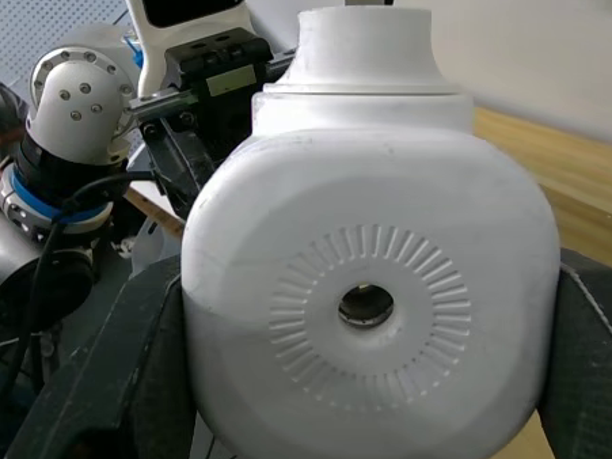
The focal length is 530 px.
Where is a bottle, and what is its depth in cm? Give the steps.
Location: (371, 251)
Endpoints: (183, 243), (558, 243)
Apparent size = 558 − 183 = 375 px
True size ≈ 5.6 cm
Depth = focal length × true size / apparent size = 530 × 5.6 / 375 = 7.9 cm
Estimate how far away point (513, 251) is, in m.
0.077
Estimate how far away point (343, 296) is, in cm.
8.2
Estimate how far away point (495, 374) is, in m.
0.080
